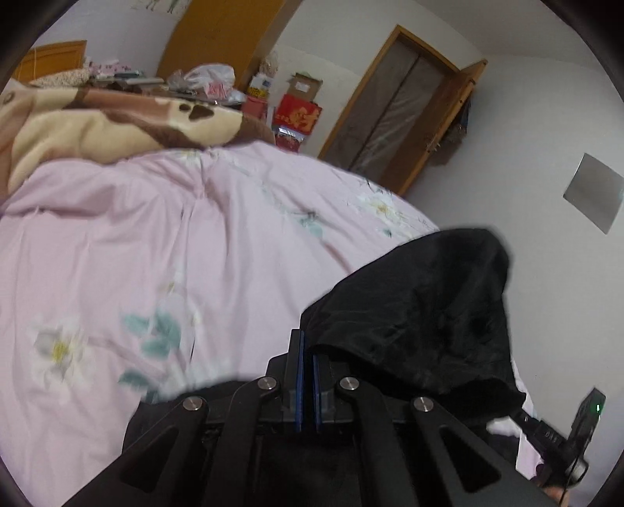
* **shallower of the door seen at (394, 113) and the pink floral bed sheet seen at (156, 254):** the pink floral bed sheet
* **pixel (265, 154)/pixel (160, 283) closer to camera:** pixel (160, 283)
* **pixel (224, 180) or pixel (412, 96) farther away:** pixel (412, 96)
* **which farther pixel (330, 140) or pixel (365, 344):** pixel (330, 140)
